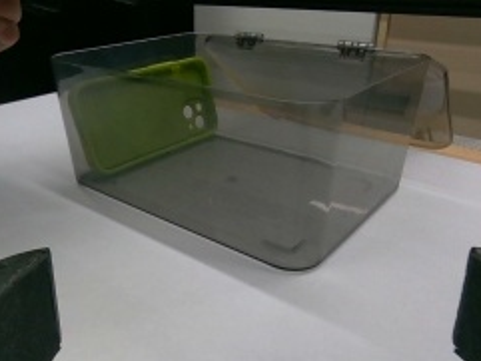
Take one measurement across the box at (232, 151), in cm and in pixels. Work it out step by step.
Real size ~ 25.4 cm
Edges: (70, 151), (406, 151)
Size in the image = 406 - 70 = 336 px
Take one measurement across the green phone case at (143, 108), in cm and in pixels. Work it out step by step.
Real size ~ 5.3 cm
Edges: (134, 71), (155, 156)
Size in the image = sqrt((155 - 134)**2 + (156 - 71)**2) = 88 px
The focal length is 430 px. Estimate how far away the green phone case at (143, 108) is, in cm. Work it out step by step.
Distance = focal length * real size / size in the image = 430 * 5.3 / 88 = 25.9 cm
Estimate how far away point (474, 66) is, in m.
1.24
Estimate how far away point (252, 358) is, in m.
0.20
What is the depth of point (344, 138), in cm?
22.3
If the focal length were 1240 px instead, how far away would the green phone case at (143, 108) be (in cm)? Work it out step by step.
Distance = focal length * real size / size in the image = 1240 * 5.3 / 88 = 74.7 cm
